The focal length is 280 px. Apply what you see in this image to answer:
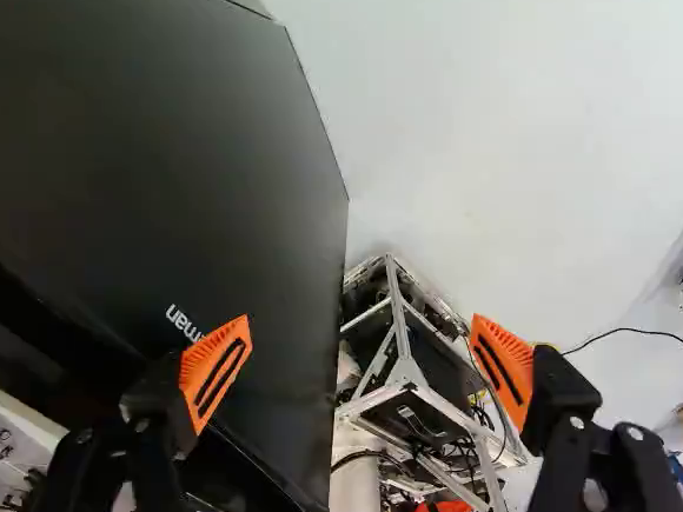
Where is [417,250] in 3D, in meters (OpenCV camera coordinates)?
(0.277, -0.021, 1.006)

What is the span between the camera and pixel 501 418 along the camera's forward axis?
79.9 centimetres

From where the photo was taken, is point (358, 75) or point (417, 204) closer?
point (358, 75)

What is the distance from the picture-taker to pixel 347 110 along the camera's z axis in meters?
0.768

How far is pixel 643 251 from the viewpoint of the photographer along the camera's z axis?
0.961 meters

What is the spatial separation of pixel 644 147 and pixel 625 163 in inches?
2.36

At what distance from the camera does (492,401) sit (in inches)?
34.37

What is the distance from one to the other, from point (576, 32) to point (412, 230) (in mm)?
650

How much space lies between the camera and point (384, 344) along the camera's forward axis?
65.0 cm

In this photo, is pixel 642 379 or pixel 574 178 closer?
pixel 574 178

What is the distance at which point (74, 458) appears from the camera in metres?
0.095

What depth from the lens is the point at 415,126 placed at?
78.2 centimetres

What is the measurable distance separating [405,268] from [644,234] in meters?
0.872

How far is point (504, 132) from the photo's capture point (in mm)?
776

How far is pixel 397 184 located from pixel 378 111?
0.216m

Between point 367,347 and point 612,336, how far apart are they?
127.1 cm

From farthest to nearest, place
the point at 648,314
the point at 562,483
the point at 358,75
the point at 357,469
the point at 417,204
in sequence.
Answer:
1. the point at 648,314
2. the point at 417,204
3. the point at 358,75
4. the point at 357,469
5. the point at 562,483

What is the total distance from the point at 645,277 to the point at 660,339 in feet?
1.551

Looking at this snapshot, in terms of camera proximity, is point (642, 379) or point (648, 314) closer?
point (648, 314)

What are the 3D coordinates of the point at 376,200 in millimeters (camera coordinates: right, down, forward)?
(114, -180, 911)

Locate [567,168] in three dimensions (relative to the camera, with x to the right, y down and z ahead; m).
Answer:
(0.694, -0.269, 0.818)

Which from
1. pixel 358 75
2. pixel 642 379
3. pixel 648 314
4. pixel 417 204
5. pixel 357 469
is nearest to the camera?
pixel 357 469

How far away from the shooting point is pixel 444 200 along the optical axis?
0.897m
